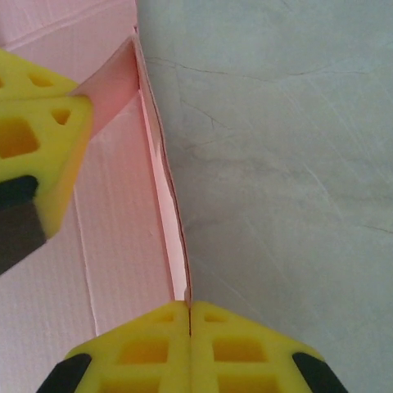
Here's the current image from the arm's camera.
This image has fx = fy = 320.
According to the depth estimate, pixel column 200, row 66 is 14.9 cm from the camera.
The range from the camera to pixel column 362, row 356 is 13.1 cm.
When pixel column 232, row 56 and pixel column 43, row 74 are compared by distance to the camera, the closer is pixel column 43, row 74.
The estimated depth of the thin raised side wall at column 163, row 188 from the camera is 14.6 cm.
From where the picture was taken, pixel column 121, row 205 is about 14.9 cm away.
